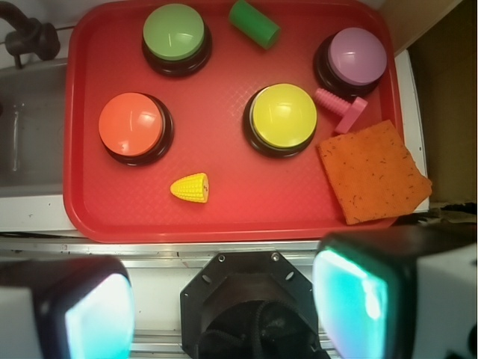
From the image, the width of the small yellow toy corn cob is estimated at 1.2 inches.
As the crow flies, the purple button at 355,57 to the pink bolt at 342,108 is 2.6 inches.
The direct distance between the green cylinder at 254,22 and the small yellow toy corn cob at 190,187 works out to 8.7 inches.
